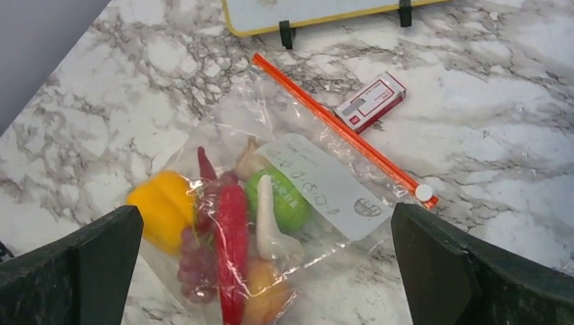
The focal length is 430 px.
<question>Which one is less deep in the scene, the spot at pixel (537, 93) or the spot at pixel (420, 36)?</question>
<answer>The spot at pixel (537, 93).</answer>
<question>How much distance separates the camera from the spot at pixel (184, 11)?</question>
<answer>Approx. 65.4 cm.</answer>
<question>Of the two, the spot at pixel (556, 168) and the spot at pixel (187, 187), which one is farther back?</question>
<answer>The spot at pixel (187, 187).</answer>
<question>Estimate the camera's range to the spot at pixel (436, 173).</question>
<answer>Approx. 42.8 cm.</answer>
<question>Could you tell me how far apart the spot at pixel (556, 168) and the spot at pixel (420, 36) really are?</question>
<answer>Approx. 20.9 cm.</answer>
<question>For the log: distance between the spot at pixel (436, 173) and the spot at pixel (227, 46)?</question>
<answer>Approx. 33.4 cm.</answer>
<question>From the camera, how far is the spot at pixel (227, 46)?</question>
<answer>Approx. 59.2 cm.</answer>
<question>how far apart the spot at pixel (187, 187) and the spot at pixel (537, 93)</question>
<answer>Approx. 37.4 cm.</answer>
